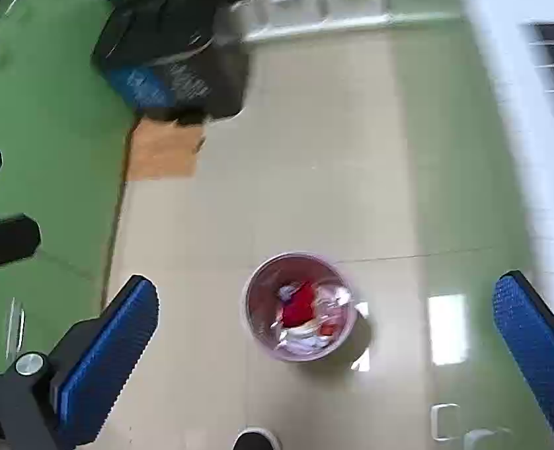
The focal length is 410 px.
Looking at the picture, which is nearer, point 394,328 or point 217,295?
point 394,328

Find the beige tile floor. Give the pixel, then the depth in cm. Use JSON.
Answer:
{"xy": [323, 147], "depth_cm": 116.8}

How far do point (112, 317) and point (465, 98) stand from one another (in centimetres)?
32.6

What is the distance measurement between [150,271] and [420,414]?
32.78 inches

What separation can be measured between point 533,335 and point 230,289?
1034 millimetres

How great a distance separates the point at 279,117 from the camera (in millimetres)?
1246

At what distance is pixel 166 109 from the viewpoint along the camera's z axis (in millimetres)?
1267

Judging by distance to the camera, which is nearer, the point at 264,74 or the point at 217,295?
the point at 217,295

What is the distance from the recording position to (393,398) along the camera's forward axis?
2.881 ft

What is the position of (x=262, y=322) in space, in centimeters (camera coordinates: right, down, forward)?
(-3.2, 20.4, 83.6)

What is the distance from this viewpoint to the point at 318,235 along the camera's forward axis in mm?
1078

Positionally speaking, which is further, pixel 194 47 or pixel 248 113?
pixel 248 113

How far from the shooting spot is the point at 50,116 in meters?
0.927

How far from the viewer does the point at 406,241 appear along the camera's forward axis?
1005 mm

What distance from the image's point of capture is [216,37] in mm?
1032

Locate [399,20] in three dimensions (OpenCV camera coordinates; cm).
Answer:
(31.0, -52.2, 91.4)

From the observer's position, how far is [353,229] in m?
1.057

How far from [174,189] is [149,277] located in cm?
28.7
